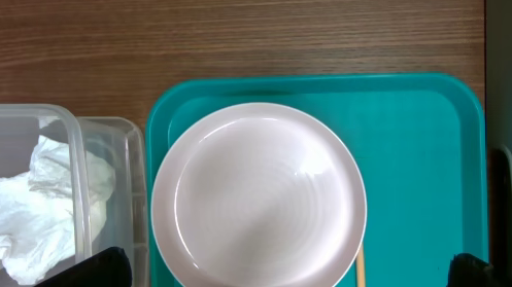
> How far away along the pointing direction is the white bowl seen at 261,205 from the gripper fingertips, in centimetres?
18.2
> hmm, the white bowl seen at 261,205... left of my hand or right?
left
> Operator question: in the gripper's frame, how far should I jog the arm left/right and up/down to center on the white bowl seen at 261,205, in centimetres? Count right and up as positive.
[-2.7, -11.0]
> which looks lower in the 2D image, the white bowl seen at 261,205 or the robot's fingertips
the robot's fingertips
